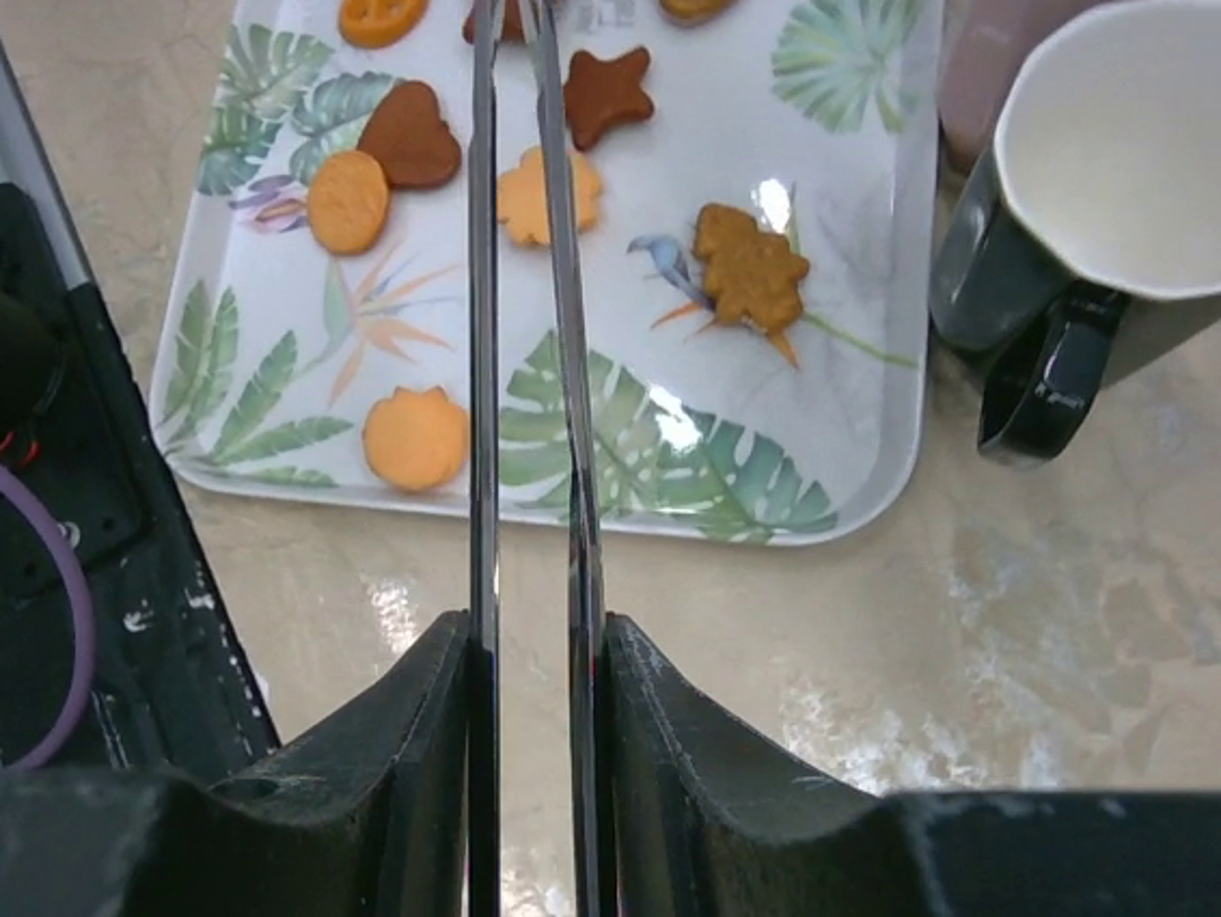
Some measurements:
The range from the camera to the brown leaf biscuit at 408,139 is fourteen inches.
